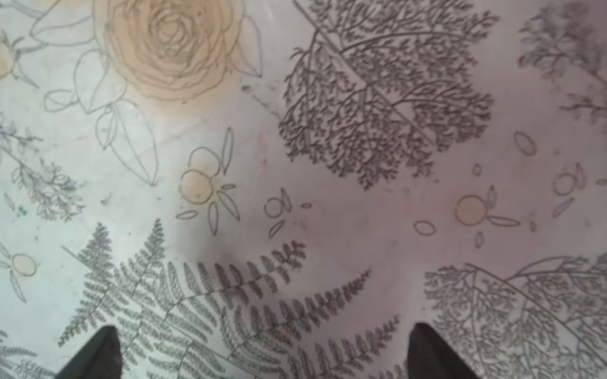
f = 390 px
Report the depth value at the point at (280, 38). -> 4.0 inches
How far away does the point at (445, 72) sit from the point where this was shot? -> 4.2 inches
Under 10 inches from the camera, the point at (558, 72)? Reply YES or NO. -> YES
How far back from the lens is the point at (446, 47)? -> 4.1 inches
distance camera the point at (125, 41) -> 3.9 inches
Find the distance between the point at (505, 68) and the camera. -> 4.2 inches
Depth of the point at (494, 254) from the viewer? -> 5.0 inches
